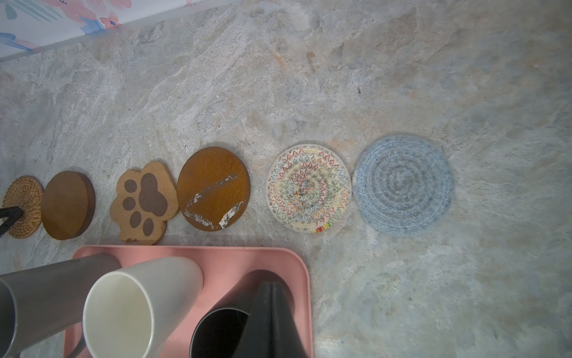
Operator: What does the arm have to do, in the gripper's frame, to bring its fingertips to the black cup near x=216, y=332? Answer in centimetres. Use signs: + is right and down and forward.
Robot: -6.0, 13.7, 5.7
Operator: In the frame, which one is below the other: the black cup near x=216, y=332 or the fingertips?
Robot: the black cup near x=216, y=332
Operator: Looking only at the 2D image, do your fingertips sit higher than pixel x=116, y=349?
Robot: yes
